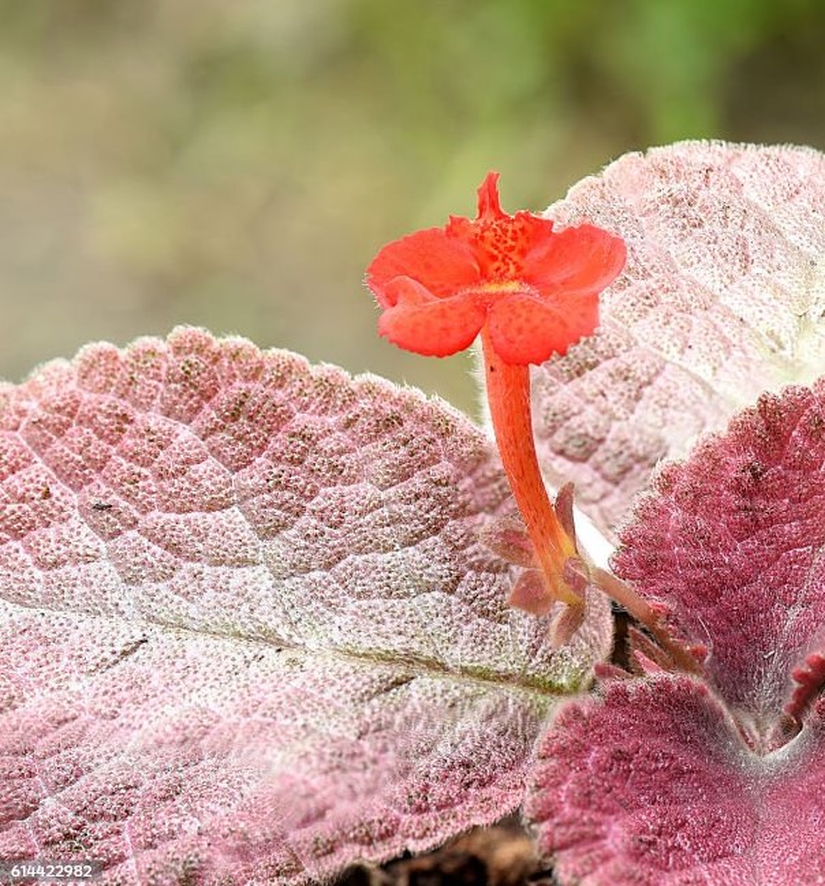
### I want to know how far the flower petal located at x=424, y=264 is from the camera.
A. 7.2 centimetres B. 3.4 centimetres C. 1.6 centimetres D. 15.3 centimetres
D. 15.3 centimetres

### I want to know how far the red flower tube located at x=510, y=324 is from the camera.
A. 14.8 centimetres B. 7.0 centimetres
A. 14.8 centimetres

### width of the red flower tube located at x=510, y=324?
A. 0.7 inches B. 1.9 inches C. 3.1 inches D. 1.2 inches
A. 0.7 inches

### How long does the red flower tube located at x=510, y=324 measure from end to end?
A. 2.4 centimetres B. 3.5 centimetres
B. 3.5 centimetres

